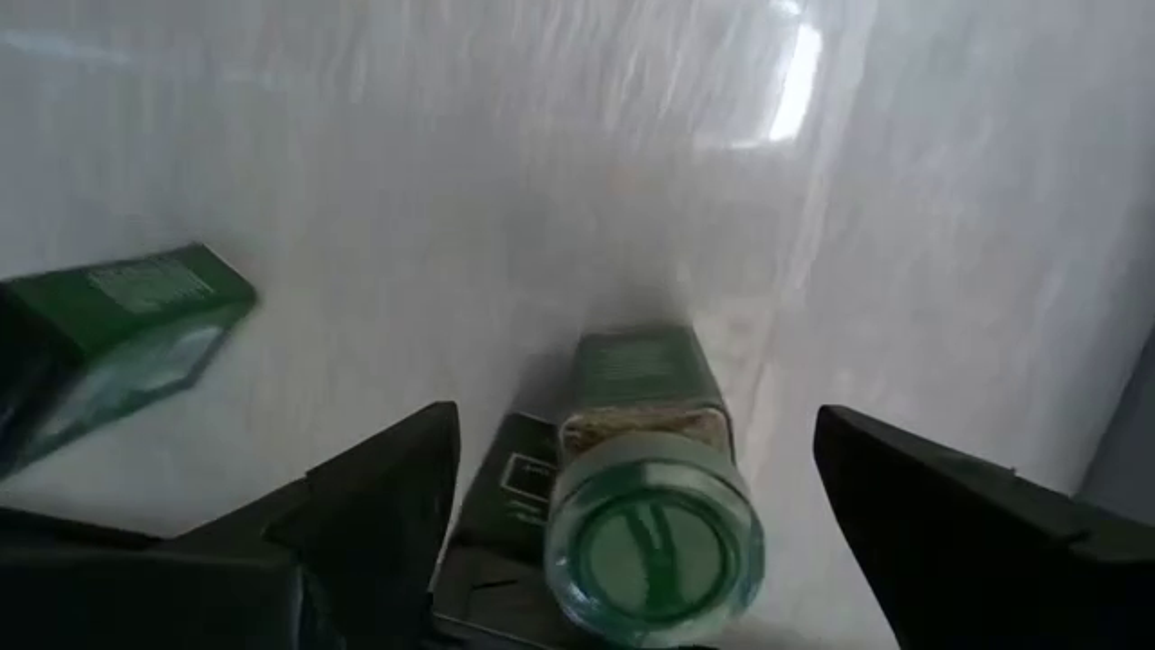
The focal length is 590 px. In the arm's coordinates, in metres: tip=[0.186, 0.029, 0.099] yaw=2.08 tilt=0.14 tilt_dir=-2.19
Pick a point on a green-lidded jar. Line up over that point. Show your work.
Green-lidded jar: pixel (654, 531)
Going straight down, the gripper lands at: (633, 313)
Offset right in the picture ≈ 0.003 m
Offset up in the picture ≈ -0.019 m
Picture right, in the arm's axes = (cos(yaw), sin(yaw)) = (cos(2.08), sin(2.08)) = (-0.487, 0.873)
Picture up, in the arm's axes = (-sin(yaw), cos(yaw)) = (-0.873, -0.487)
Move = offset right × picture right + offset up × picture up = 0.003 × (-0.487, 0.873) + (-0.019) × (-0.873, -0.487) = (0.015, 0.012) m
New position = tip + move = (0.186, 0.029) + (0.015, 0.012) = (0.201, 0.041) m
Length of the move = √(0.015² + 0.012²) = 0.019 m
Lined up before moving (within 0.02 m)? 0.019 < 0.02, so yes
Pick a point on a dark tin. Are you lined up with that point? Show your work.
Dark tin: pixel (515, 492)
Going straight down, the gripper lands at: (633, 313)
Offset right in the picture ≈ -0.035 m
Offset up in the picture ≈ -0.044 m
Picture right, in the arm's axes = (cos(yaw), sin(yaw)) = (cos(2.08), sin(2.08)) = (-0.487, 0.873)
Picture up, in the arm's axes = (-sin(yaw), cos(yaw)) = (-0.873, -0.487)
Move = offset right × picture right + offset up × picture up = -0.035 × (-0.487, 0.873) + (-0.044) × (-0.873, -0.487) = (0.055, -0.009) m
New position = tip + move = (0.186, 0.029) + (0.055, -0.009) = (0.241, 0.020) m
Length of the move = √(0.055² + (-0.009)²) = 0.056 m
Lined up (within 0.02 m)? 0.056 ≥ 0.02, so no
